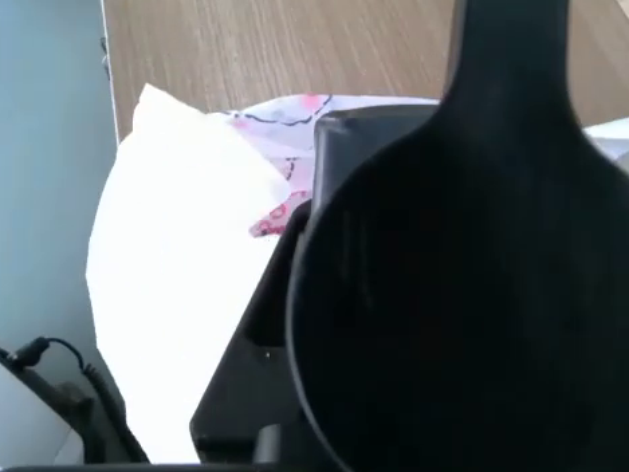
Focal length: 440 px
Q1. camera to point column 586, row 107 distance pls
Use a full sentence.
A1. From where the picture was taken, point column 586, row 107 is about 299 mm away.

Q2. Which would the camera see as farther away: point column 79, row 302 or point column 73, row 453? Use a full sentence.
A2. Of the pair point column 79, row 302 and point column 73, row 453, the one farther out is point column 79, row 302.

Q3. Tell me if point column 106, row 451 is beyond 500 mm from the camera. Yes or no?
A3. Yes.

Q4. Say the depth of point column 75, row 431. Use a full sentence.
A4. Measured from the camera, point column 75, row 431 is 699 mm away.

Q5. How far is point column 79, row 302 to point column 73, row 453? Use a full sentence.
A5. The straight-line distance between point column 79, row 302 and point column 73, row 453 is 260 mm.

